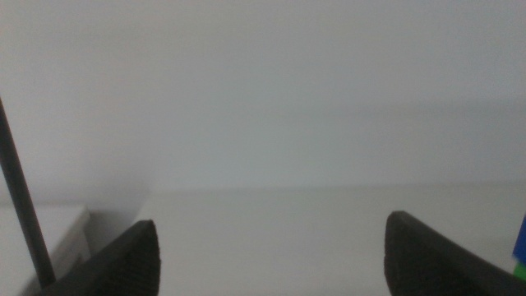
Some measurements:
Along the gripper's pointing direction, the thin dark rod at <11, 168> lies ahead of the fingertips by 31.1 centimetres.
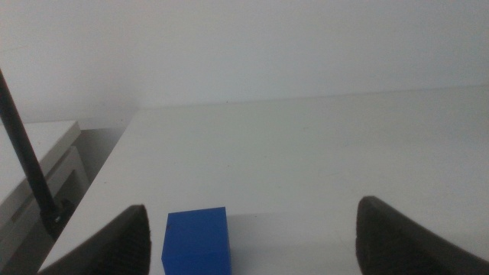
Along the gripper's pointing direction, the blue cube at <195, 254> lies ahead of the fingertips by 11.8 centimetres.
